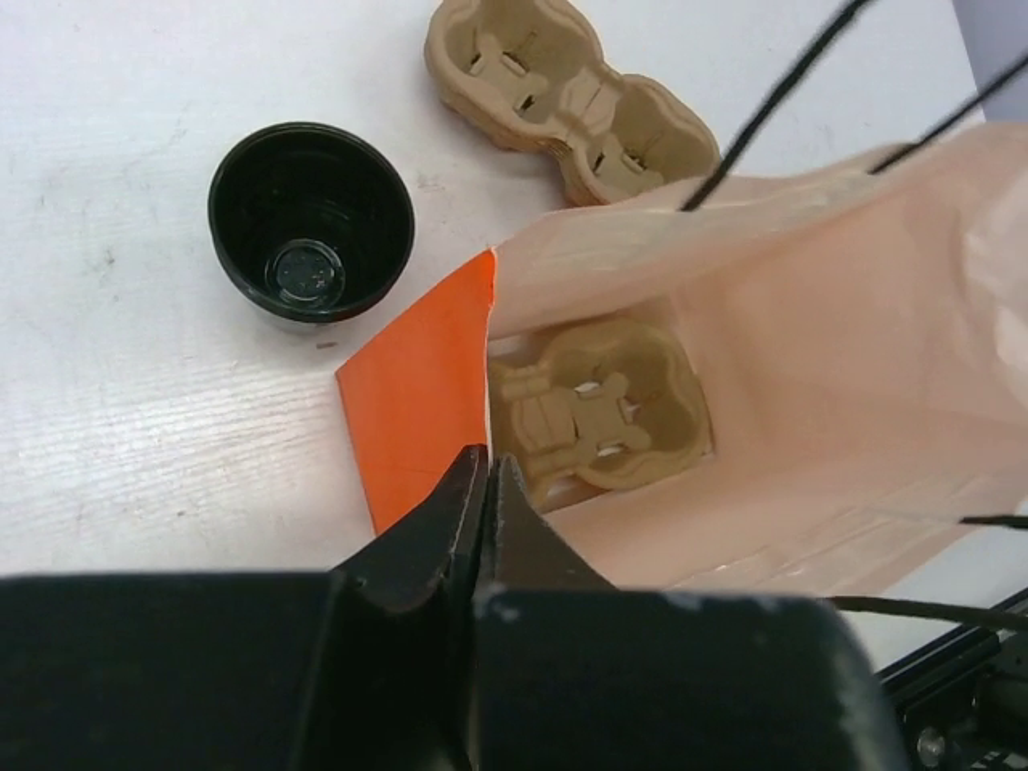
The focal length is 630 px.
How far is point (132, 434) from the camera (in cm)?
34.0
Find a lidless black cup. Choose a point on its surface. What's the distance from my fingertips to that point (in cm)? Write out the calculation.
Where the fingertips would meet: at (489, 465), depth ≈ 14.9 cm
Lidless black cup: at (310, 222), depth ≈ 35.4 cm
Forward = object depth − fingertip depth = 35.4 − 14.9 = 20.5 cm
Right of the fingertips ≈ -10.7 cm
Down from the fingertips ≈ -11.3 cm
Total distance = √(forward² + right² + down²) = √(20.5² + (-10.7)² + (-11.3)²) = 25.7 cm
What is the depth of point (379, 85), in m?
0.417
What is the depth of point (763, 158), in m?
0.534
